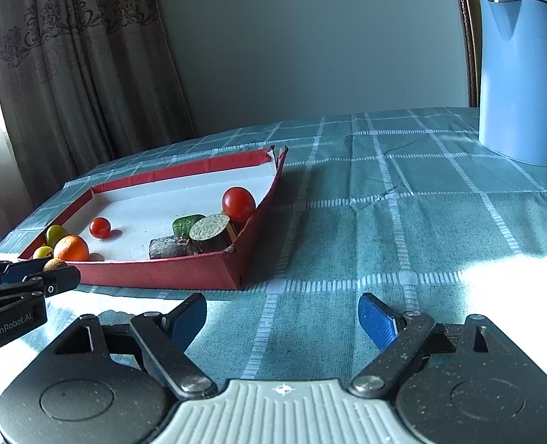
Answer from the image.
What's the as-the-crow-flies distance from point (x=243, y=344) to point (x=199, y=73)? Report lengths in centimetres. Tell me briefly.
roughly 130.2 centimetres
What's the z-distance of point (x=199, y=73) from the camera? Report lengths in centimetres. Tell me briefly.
Somewhere near 118.0 centimetres.
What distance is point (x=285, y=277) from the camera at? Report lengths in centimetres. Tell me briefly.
It's roughly 20.0 centimetres from the lens.
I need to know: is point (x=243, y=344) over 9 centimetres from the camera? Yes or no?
yes
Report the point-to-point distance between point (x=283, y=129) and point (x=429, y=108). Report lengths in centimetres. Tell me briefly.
It's about 30.7 centimetres.
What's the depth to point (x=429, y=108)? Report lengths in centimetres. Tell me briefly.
Roughly 51.3 centimetres from the viewpoint.
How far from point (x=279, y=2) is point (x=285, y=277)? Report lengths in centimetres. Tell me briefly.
About 109.3 centimetres apart.
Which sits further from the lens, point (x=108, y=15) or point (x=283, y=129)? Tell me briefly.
Looks like point (x=108, y=15).
